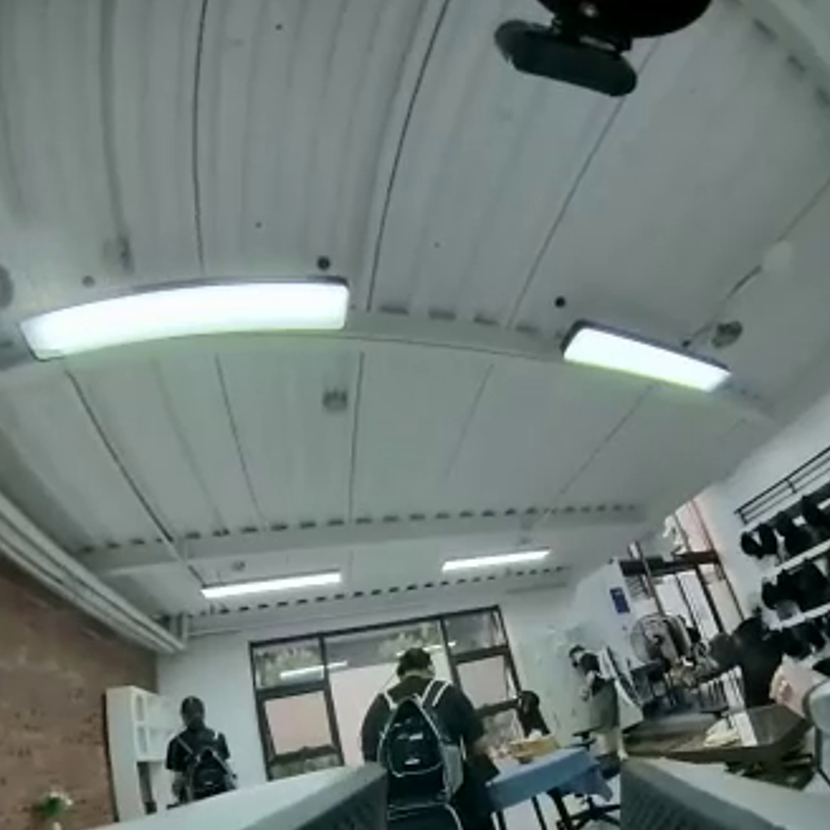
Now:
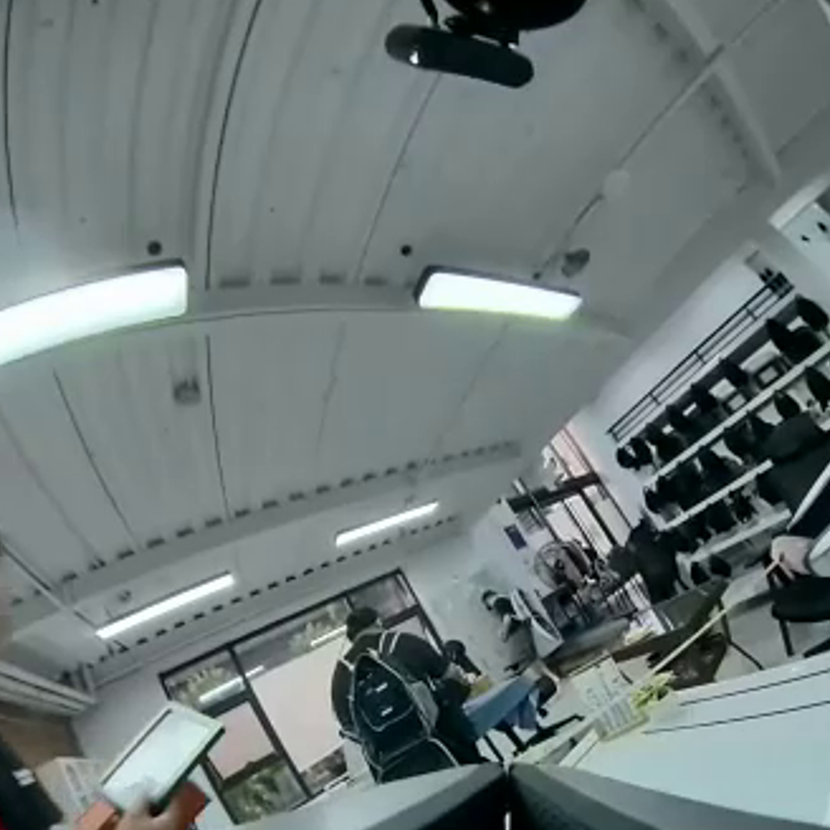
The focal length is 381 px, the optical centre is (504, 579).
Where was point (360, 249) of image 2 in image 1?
[516, 295]
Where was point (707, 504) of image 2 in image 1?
[827, 609]
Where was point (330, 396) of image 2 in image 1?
[466, 430]
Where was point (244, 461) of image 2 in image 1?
[375, 474]
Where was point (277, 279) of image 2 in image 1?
[434, 312]
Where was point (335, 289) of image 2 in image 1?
[487, 331]
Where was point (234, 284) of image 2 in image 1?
[392, 310]
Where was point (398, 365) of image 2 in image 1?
[536, 412]
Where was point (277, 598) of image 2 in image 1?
[376, 604]
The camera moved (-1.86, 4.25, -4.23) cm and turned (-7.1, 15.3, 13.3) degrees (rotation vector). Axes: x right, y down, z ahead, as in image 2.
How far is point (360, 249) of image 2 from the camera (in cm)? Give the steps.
Match in image 1: (516, 295)
Lens distortion: too large to triangulate
Depth ≈ 143.9 cm
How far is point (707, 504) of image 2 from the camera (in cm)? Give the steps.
Match in image 1: (827, 609)
Lens distortion: too large to triangulate
Depth ≈ 298.6 cm
